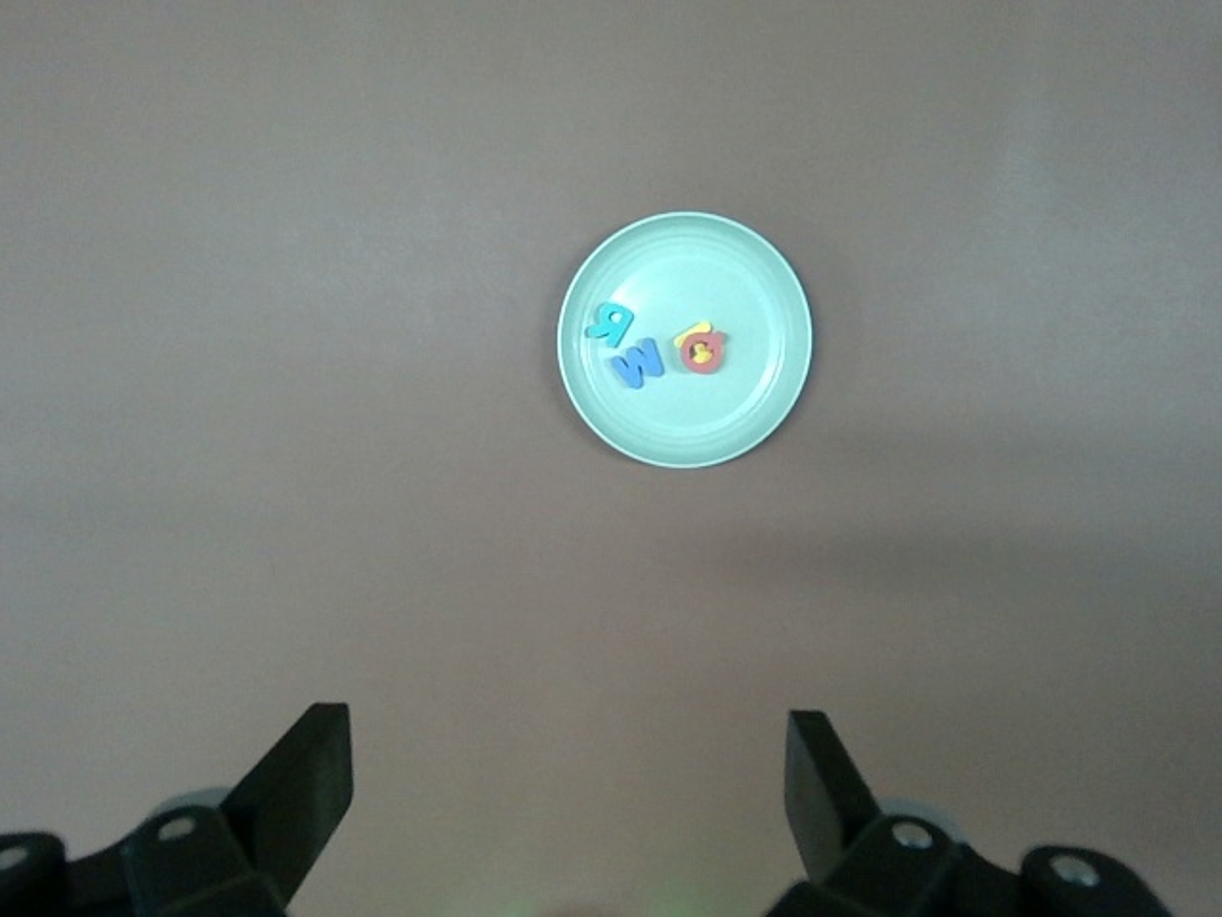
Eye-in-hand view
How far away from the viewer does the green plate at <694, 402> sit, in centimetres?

Approximately 61.2cm.

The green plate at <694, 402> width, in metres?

My estimate is 0.199m.

